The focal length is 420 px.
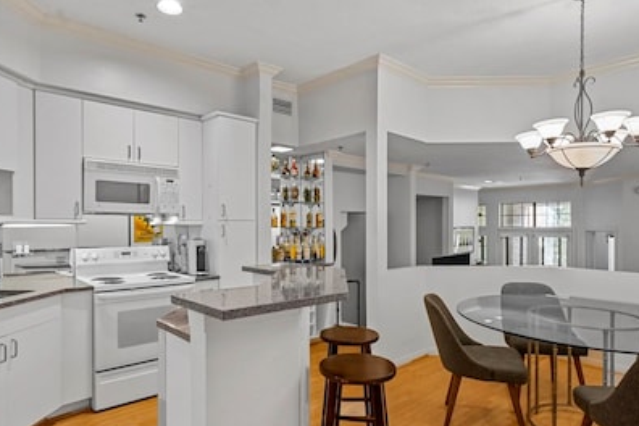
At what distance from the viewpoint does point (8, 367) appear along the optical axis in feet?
7.77

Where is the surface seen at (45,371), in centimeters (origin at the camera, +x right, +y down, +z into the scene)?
(-177, 103, 266)

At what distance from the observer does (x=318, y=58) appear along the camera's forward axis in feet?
12.7

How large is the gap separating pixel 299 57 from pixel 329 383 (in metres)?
2.97

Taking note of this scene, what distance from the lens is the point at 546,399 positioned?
10.7 feet

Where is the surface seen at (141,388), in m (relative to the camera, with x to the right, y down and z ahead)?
(-1.36, 1.34, 3.15)

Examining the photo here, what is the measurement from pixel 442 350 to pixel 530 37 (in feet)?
8.31

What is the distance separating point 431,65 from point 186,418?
11.8ft

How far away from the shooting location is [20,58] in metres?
2.90

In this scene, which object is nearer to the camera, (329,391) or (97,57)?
(329,391)

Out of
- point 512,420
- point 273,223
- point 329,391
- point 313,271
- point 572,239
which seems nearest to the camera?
point 329,391

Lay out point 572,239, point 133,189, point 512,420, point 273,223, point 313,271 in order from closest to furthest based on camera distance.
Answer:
point 313,271, point 512,420, point 133,189, point 273,223, point 572,239

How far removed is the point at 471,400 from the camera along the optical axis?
3.25 m

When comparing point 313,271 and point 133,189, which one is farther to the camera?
point 133,189

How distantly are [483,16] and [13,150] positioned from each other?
11.3ft

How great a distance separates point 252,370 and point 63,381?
2.02m

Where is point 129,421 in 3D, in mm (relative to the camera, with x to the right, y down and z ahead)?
(-1301, 1434, 2824)

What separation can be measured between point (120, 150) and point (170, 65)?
0.89 metres

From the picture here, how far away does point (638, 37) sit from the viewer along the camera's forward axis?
3.45 meters

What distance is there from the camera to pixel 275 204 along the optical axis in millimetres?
4700

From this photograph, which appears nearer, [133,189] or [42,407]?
[42,407]

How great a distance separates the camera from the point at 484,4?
2944 millimetres

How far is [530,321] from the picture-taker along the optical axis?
2.68 metres
